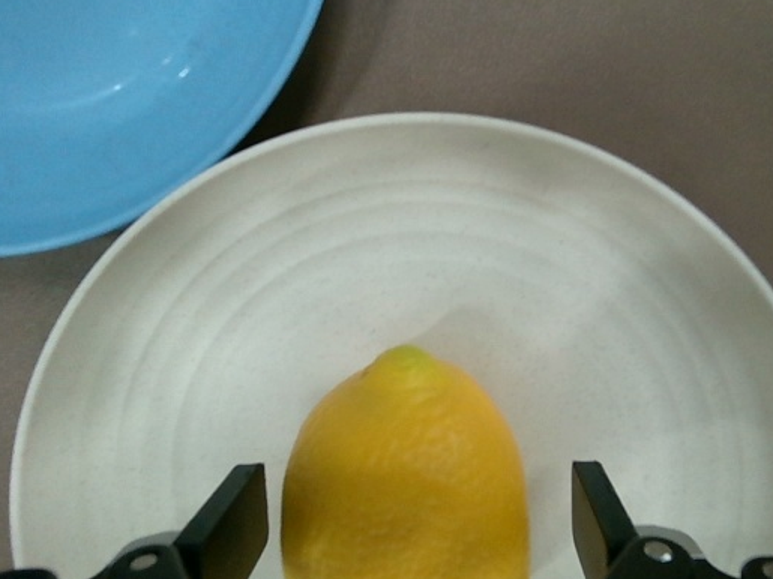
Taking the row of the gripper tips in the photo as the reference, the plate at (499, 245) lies above it.
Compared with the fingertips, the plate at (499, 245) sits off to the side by 0.9 inches right.
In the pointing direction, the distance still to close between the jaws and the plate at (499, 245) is 0.4 inches.
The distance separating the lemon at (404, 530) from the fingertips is 1.5 inches.
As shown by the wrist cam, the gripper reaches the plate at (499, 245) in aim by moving up.
